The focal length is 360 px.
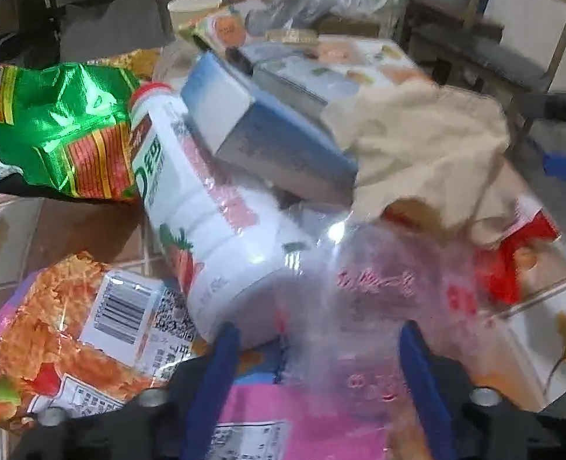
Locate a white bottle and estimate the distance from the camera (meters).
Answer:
(202, 215), 0.147 meters

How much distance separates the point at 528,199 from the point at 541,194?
3.405 feet

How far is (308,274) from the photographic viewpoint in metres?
0.12

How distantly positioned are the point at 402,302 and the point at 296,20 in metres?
1.41

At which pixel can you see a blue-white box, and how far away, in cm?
(261, 127), 14.9 cm

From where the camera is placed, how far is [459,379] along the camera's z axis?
7.9 centimetres

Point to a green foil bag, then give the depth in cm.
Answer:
[27,133], 20.0 cm

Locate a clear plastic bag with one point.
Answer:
(377, 291)

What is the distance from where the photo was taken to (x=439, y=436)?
0.07m

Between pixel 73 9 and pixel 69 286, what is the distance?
154.8 cm

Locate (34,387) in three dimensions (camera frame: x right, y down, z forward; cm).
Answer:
(-11.9, 7.1, 12.6)

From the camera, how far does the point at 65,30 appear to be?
3.202 ft

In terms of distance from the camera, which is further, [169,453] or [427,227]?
[427,227]

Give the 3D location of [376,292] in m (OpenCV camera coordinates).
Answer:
(0.033, 0.022, 0.122)

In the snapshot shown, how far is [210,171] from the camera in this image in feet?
0.52

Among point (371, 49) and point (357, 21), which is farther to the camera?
point (357, 21)

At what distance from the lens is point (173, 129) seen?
0.18 m

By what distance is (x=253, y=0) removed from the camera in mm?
1474

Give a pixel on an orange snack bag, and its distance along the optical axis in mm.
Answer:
[56, 343], 144 mm

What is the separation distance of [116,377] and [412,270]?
0.472 feet

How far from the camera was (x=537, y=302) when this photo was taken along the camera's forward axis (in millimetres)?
194

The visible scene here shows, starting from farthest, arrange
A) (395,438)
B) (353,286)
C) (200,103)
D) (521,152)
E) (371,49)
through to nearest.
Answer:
(521,152) > (371,49) > (200,103) > (395,438) > (353,286)
